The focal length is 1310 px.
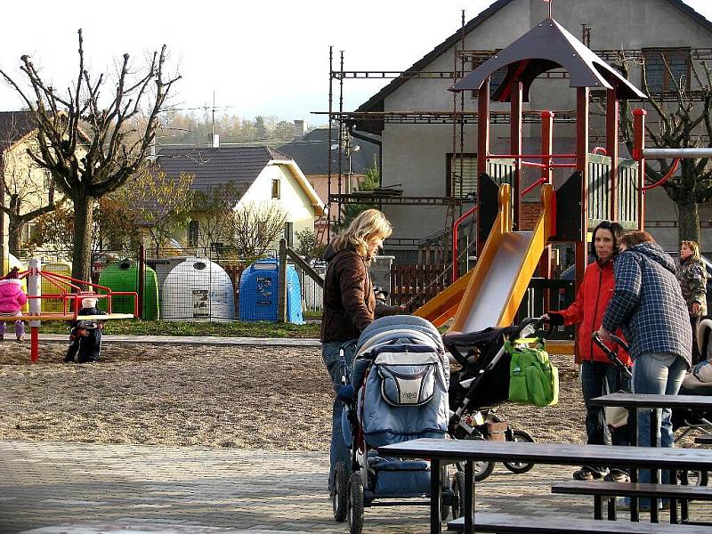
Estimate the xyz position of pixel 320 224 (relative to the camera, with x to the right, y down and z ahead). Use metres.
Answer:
(-1.90, -2.28, 70.81)

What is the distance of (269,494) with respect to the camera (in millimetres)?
9039

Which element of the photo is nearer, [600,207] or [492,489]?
[492,489]

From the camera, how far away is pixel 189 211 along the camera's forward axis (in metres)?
55.9

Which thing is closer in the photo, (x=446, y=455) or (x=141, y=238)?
(x=446, y=455)

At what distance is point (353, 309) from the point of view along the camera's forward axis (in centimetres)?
827

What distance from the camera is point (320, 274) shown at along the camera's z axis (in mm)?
37219

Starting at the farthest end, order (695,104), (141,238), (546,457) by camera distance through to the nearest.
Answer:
(141,238) > (695,104) > (546,457)

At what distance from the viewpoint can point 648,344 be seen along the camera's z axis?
8.73 meters

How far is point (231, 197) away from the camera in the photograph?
205 feet

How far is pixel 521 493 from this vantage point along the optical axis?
29.7 feet

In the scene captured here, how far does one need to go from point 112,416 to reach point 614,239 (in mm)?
6506

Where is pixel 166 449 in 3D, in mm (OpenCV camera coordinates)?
(-1672, 1609, 11586)

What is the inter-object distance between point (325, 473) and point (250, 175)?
189 feet

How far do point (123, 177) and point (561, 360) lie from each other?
13577 mm

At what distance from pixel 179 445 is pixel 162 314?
23.3 m

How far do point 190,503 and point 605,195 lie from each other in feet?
31.2

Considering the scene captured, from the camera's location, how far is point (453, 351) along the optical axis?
9875mm

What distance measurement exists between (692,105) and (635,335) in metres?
32.1

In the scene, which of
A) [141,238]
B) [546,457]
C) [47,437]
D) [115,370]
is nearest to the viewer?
[546,457]

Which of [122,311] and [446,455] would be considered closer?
[446,455]

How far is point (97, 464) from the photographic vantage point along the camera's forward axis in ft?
34.7

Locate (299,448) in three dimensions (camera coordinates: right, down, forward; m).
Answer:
(-0.51, 1.63, 11.80)
